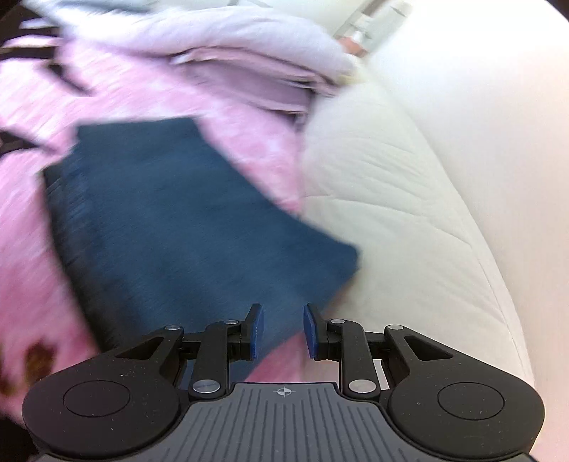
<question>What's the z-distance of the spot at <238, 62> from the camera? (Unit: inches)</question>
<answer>24.6</answer>
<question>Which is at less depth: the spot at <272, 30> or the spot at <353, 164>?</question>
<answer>spot at <353, 164></answer>
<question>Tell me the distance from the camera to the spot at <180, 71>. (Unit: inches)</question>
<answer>25.2</answer>
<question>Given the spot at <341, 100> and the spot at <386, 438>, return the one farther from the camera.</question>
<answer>spot at <341, 100></answer>
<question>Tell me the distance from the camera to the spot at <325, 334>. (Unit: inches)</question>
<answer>3.9</answer>
